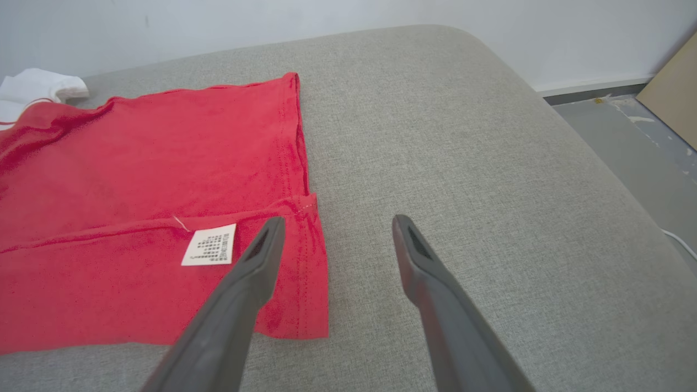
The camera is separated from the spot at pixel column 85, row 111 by 25.6 centimetres.
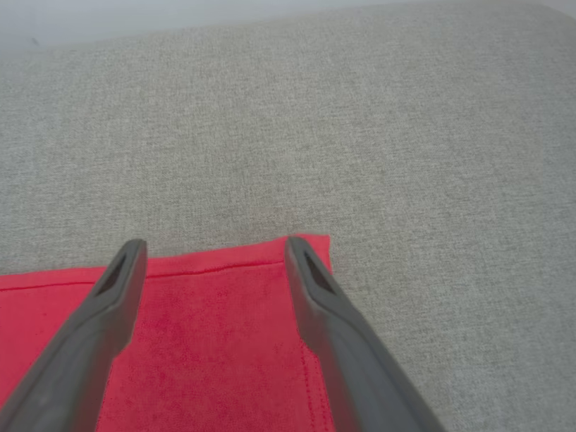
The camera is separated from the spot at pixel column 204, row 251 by 16.7 centimetres.
